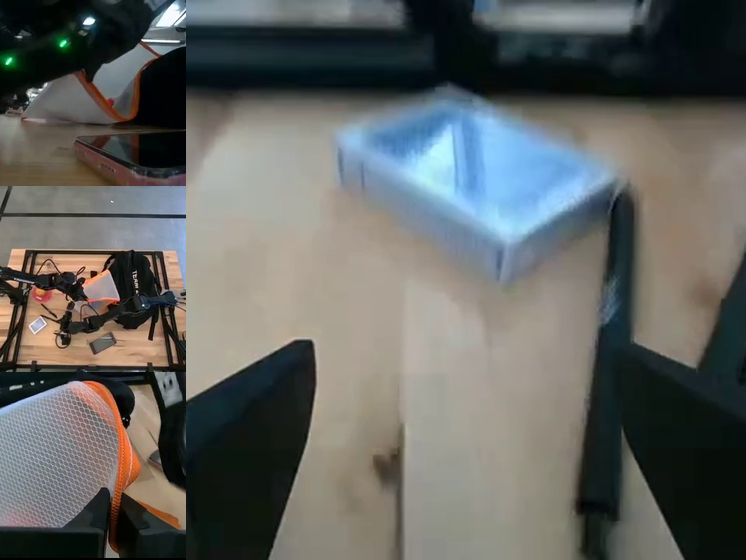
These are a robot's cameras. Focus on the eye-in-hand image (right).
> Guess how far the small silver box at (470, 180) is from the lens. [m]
0.186 meters from the camera.
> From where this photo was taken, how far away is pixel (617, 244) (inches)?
The depth is 7.0 inches.
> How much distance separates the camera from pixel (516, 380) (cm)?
It's roughly 13.7 centimeters from the lens.
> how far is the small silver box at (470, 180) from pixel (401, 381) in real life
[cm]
They're about 8.6 centimeters apart.
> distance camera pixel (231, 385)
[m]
I'd estimate 0.076 meters.
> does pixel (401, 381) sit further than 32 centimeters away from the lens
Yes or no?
no
